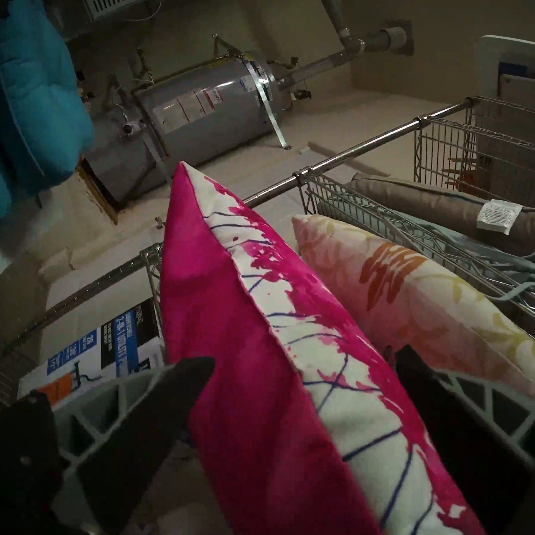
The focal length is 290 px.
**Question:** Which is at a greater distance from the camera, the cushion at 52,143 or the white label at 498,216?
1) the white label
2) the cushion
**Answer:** 1)

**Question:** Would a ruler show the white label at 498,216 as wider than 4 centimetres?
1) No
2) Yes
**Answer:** 2)

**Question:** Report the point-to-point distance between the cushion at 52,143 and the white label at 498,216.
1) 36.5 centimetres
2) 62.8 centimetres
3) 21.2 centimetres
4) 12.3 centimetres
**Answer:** 2)

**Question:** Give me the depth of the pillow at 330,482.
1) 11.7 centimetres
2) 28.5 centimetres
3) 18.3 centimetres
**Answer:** 1)

